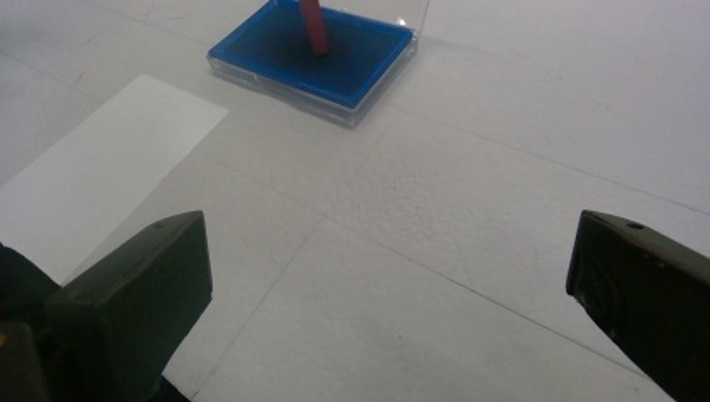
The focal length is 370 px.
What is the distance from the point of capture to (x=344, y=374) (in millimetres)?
162

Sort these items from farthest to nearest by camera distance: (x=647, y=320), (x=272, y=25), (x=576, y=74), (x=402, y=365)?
(x=272, y=25), (x=576, y=74), (x=402, y=365), (x=647, y=320)

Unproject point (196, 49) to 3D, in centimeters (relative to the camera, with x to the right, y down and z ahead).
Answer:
(-13.4, -12.9, 30.9)

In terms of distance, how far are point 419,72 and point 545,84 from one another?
84mm

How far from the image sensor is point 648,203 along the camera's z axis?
19.0 cm

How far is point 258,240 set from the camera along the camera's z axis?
0.20 meters

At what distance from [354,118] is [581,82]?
0.15 meters

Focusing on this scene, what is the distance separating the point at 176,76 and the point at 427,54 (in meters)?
0.20

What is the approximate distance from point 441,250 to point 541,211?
2.32 inches

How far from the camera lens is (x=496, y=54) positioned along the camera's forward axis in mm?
263

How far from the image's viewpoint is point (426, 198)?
0.674ft

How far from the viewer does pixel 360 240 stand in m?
0.20

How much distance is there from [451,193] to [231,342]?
0.454 ft

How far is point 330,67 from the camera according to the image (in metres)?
0.25

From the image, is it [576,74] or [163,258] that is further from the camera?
[576,74]

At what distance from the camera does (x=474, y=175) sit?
21.0cm

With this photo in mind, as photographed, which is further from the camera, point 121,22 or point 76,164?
point 121,22

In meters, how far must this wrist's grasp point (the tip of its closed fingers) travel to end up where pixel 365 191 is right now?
0.10

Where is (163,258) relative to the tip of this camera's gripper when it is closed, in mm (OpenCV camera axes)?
(-46, 5, -42)

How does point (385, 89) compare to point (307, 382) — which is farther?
point (385, 89)

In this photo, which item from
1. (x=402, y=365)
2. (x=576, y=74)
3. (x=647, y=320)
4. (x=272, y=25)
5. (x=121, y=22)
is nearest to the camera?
(x=647, y=320)

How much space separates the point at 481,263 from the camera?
0.599ft

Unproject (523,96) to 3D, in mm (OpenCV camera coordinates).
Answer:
(111, -69, 239)

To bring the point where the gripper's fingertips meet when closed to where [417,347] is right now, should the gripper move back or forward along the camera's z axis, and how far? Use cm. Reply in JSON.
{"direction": "forward", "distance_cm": 5.3}

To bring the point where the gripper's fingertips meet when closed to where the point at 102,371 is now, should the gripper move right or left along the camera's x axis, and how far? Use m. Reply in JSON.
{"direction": "left", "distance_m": 0.048}

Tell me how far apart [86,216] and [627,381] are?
29.9 cm

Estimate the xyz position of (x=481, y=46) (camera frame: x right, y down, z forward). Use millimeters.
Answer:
(94, -115, 269)
